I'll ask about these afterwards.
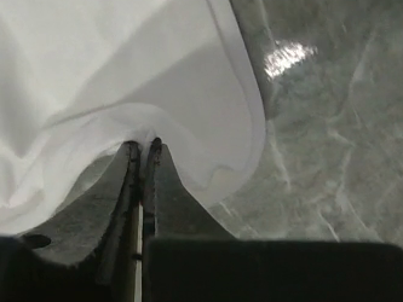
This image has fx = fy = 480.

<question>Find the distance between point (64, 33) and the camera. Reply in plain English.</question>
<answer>Measured from the camera, point (64, 33) is 20.8 centimetres away.</answer>
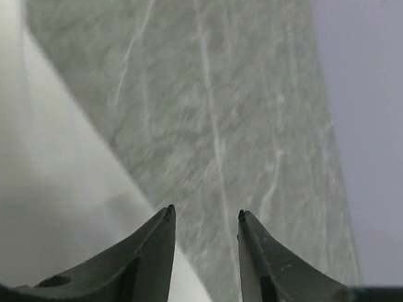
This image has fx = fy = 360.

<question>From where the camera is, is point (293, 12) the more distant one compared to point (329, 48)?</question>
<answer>no</answer>
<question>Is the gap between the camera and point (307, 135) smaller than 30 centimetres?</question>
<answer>no</answer>
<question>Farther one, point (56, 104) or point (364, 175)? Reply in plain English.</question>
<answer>Seen from the camera, of point (56, 104) and point (364, 175) the further one is point (364, 175).</answer>
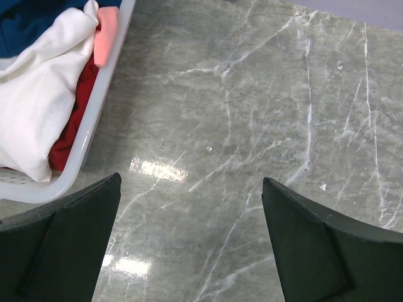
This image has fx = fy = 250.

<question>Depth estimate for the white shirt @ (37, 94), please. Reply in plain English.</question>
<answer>The white shirt @ (37, 94) is at a depth of 21.7 centimetres.</answer>
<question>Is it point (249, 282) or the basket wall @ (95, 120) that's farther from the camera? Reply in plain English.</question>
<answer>Of the pair point (249, 282) and the basket wall @ (95, 120), the one farther out is point (249, 282).</answer>
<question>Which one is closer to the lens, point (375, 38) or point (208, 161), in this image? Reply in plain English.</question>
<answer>Comparing point (375, 38) and point (208, 161), the smaller distance from the camera belongs to point (208, 161).</answer>
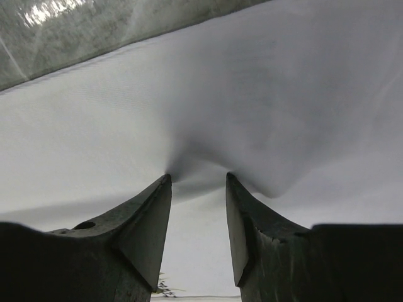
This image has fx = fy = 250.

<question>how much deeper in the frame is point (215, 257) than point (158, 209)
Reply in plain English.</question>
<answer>Taking point (158, 209) as the reference, point (215, 257) is farther away by 10.4 centimetres.</answer>
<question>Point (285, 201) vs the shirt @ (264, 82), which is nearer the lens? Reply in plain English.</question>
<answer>Checking point (285, 201) against the shirt @ (264, 82), the one with less depth is the shirt @ (264, 82).</answer>
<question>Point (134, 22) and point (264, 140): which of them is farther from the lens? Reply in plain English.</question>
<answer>Of point (134, 22) and point (264, 140), the one farther from the camera is point (264, 140).</answer>
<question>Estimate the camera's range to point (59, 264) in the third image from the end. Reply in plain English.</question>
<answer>The range from the camera to point (59, 264) in the third image from the end is 16.4 centimetres.</answer>
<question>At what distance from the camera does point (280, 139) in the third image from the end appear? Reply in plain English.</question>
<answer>The camera is separated from point (280, 139) in the third image from the end by 39.6 centimetres.</answer>
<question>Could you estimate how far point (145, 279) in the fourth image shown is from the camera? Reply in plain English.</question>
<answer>The distance between the lens and point (145, 279) in the fourth image shown is 8.9 centimetres.</answer>
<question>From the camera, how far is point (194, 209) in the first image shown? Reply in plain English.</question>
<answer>From the lens, point (194, 209) in the first image shown is about 9.4 centimetres away.</answer>
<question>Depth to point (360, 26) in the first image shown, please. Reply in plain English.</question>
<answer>Seen from the camera, point (360, 26) in the first image shown lies at a depth of 17.2 centimetres.</answer>
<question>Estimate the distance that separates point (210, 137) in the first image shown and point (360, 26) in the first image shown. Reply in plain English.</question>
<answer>The distance separating point (210, 137) in the first image shown and point (360, 26) in the first image shown is roughly 8.0 centimetres.</answer>
